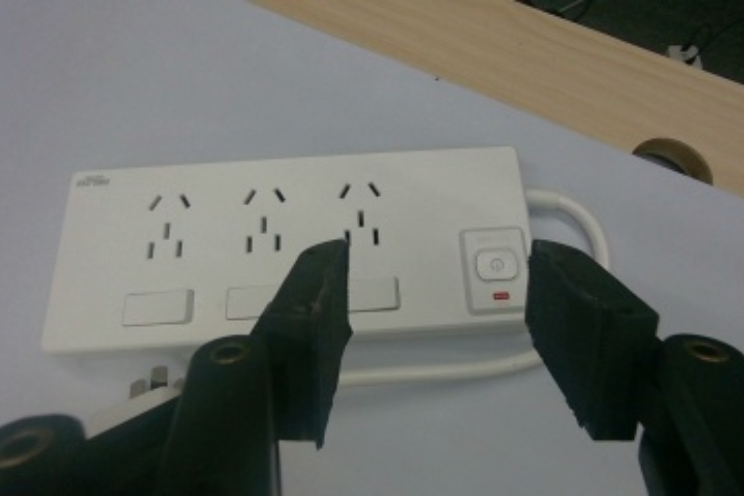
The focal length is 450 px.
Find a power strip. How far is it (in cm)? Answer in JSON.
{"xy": [187, 236], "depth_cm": 20.1}
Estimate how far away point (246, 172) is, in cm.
21.1
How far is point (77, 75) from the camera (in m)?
0.26
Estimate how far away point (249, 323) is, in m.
0.19
